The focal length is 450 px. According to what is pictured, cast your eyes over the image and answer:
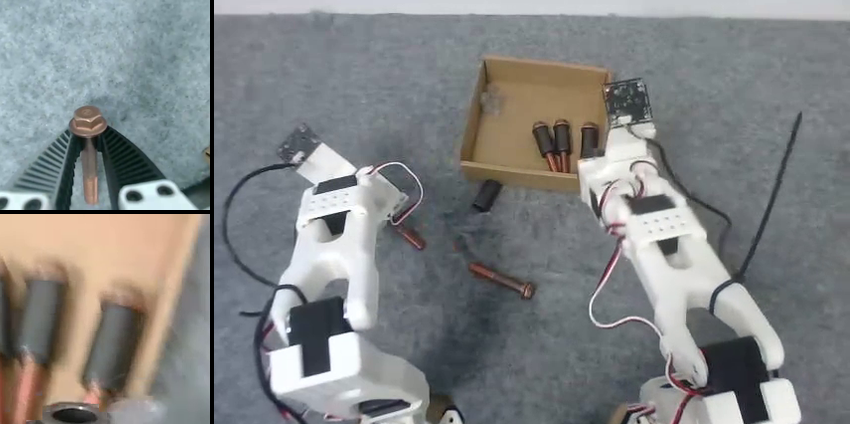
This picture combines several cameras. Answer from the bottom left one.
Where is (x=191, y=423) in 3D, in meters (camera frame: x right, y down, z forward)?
(0.036, 0.044, 0.187)

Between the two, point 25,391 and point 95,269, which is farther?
point 95,269

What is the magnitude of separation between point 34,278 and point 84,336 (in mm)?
36

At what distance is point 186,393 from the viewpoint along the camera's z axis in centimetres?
19.4

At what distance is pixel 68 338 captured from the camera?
208mm

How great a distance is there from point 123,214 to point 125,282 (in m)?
0.04

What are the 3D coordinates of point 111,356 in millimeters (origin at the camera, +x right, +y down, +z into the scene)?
(3, 15, 183)

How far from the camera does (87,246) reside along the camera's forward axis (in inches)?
9.04

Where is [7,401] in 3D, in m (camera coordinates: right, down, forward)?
(-0.043, 0.036, 0.196)

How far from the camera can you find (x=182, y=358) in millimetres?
202

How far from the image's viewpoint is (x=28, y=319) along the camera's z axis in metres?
0.20

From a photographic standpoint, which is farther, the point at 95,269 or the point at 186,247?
the point at 95,269

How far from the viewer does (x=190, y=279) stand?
22.1 cm

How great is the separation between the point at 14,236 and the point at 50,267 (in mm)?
30

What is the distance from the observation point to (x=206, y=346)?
20.4 cm

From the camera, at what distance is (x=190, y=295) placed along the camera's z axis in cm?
21.7

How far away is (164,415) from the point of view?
0.621 ft

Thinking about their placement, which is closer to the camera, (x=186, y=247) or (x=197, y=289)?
(x=186, y=247)

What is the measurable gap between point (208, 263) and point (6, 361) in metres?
0.11

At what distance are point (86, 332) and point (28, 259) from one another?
5.0cm
